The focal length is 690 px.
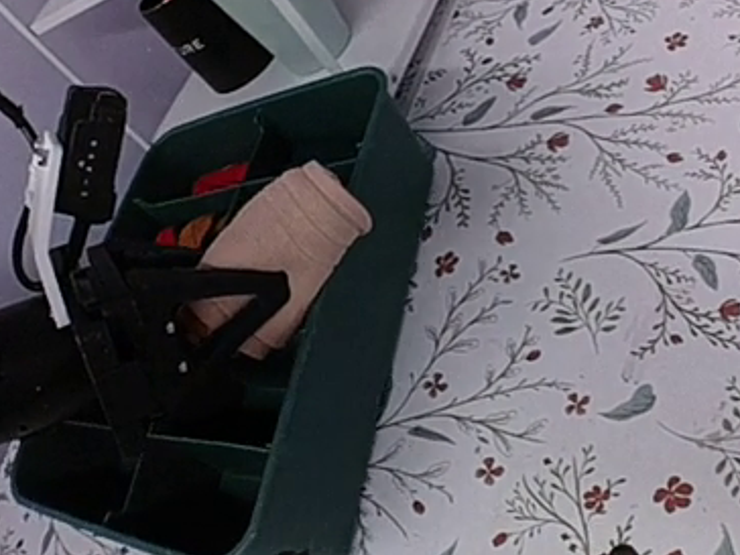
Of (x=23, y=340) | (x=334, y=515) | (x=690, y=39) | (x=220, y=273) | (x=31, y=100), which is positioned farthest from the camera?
(x=31, y=100)

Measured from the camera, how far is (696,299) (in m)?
0.317

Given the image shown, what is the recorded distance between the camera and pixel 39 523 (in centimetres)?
51.7

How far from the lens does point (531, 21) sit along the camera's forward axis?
1.642ft

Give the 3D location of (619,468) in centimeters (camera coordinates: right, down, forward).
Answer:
(11.3, 9.0, 29.8)

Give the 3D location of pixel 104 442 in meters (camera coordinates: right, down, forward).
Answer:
(-0.172, 0.107, 0.419)

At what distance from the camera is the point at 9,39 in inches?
24.11

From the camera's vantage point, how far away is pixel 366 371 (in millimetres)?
377

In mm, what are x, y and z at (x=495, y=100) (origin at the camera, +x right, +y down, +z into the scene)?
(88, -125, 474)

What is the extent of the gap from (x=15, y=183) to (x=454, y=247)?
1.573ft

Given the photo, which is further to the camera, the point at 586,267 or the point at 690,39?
the point at 690,39

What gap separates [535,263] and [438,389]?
0.295 ft

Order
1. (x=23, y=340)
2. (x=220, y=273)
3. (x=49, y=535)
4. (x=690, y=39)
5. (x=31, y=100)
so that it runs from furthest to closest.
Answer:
1. (x=31, y=100)
2. (x=49, y=535)
3. (x=690, y=39)
4. (x=220, y=273)
5. (x=23, y=340)

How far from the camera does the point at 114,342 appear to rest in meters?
0.264

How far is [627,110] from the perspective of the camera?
40.4 centimetres

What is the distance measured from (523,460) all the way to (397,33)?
35.0 cm

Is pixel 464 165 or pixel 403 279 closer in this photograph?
pixel 403 279

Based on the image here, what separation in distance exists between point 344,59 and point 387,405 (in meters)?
0.295

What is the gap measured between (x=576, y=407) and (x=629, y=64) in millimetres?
238

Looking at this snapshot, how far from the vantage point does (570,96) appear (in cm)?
43.6

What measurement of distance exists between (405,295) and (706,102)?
0.218 meters

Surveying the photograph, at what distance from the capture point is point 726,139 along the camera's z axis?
0.352 m

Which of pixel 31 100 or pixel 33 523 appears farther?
pixel 31 100
